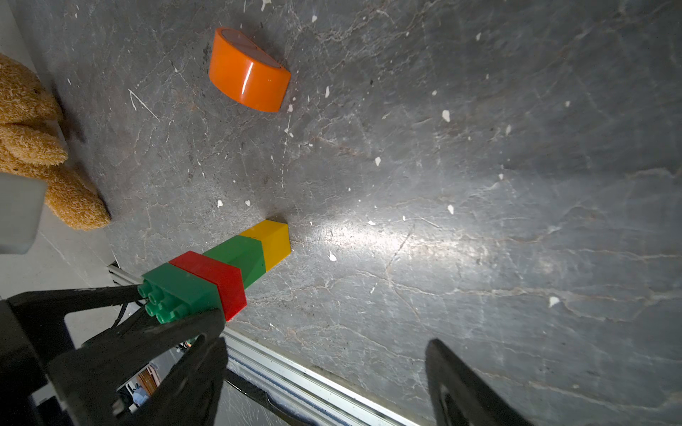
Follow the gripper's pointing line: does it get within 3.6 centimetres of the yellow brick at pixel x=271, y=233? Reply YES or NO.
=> NO
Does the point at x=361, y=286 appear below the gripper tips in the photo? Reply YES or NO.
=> NO
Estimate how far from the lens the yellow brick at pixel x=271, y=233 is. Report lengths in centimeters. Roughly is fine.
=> Around 23 centimetres
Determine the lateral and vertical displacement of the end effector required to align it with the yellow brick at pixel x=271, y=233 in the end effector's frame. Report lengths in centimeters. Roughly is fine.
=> 6 centimetres to the left, 3 centimetres down
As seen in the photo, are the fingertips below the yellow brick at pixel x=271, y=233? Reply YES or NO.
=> YES
